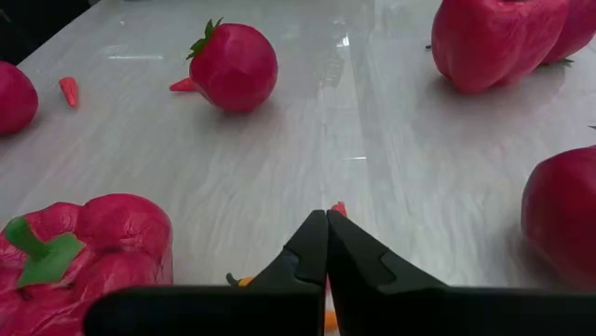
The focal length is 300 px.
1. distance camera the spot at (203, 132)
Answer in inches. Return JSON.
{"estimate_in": 10}
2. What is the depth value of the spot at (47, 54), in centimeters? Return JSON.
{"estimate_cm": 38}
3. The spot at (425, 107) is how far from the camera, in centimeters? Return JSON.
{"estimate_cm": 24}
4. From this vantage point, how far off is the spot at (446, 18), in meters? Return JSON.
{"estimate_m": 0.21}
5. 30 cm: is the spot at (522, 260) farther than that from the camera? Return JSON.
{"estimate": false}
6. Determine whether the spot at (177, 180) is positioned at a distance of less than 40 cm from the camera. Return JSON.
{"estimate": true}
